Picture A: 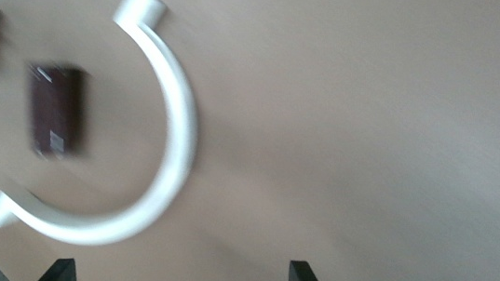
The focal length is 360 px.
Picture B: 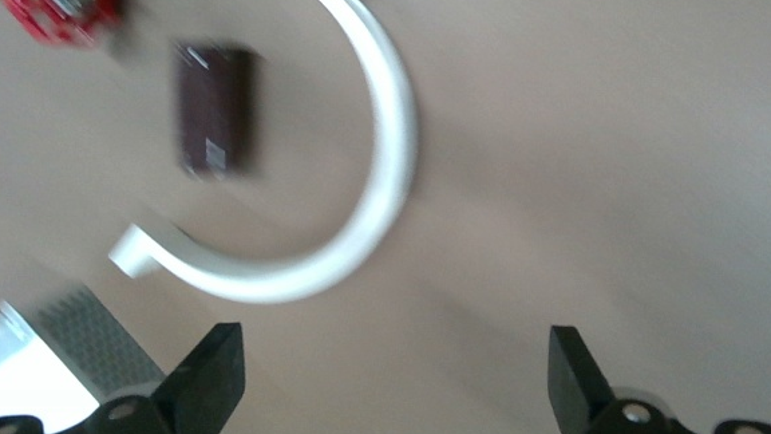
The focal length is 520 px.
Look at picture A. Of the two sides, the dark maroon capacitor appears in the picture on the left.
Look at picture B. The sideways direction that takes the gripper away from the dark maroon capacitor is right.
